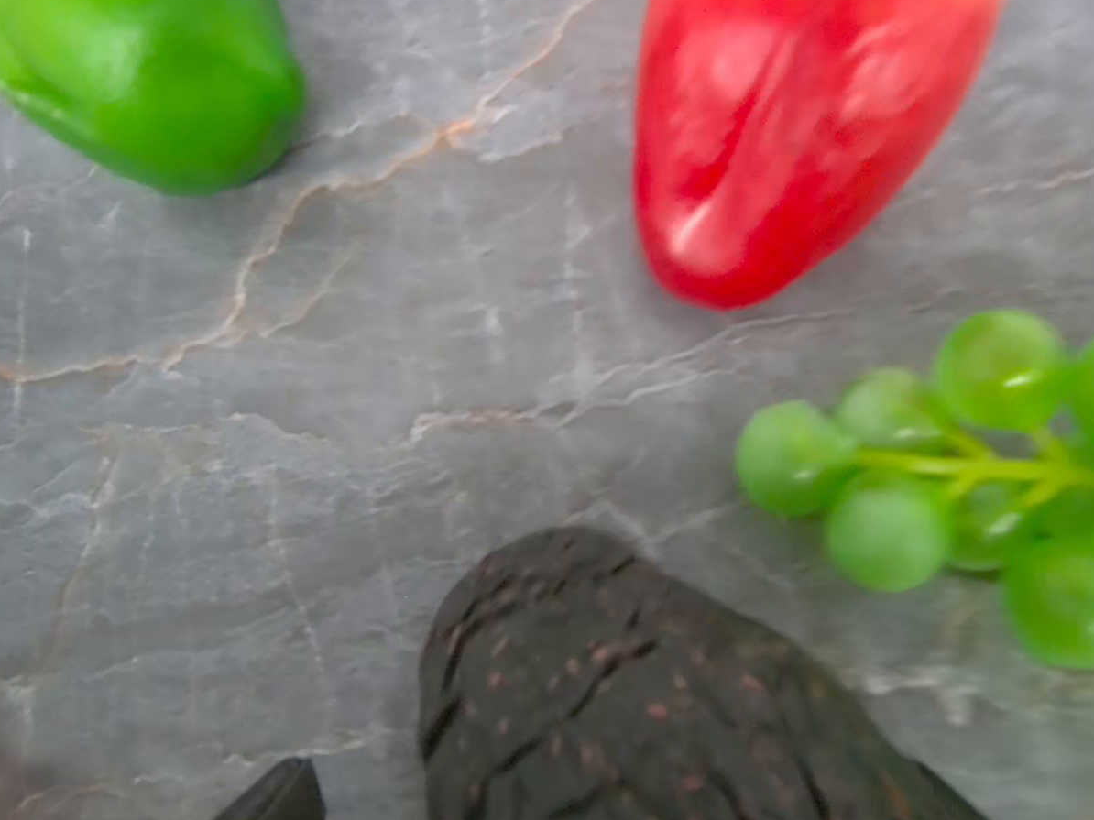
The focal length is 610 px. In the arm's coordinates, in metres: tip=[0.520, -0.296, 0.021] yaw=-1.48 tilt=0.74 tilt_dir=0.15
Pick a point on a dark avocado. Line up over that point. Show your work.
Dark avocado: pixel (683, 817)
Where the gripper would land: (597, 791)
Error right in the image ≈ 0.011 m
Error up in the image ≈ 0.006 m (measured parallel to the ground, though from here the point appears below the landing spot)
Image right, in the arm's axes = (cos(yaw), sin(yaw)) = (cos(-1.48), sin(-1.48)) = (0.091, -0.996)
Image up, in the arm's axes = (-sin(yaw), cos(yaw)) = (0.996, 0.091)
Move = error right × image right + error up × image up = 0.011 × (0.091, -0.996) + 0.006 × (0.996, 0.091) = (0.007, -0.010) m
Target = tip + move = (0.520, -0.296) + (0.007, -0.010) = (0.527, -0.306) m
Length of the move = √(0.007² + (-0.010)²) = 0.012 m
Already lined up (within 0.02 m)? 0.012 < 0.02, so yes
